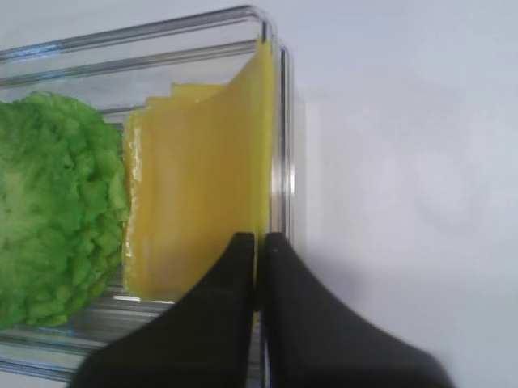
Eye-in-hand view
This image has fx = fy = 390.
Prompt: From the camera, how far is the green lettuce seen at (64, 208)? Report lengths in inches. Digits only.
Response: 7.7

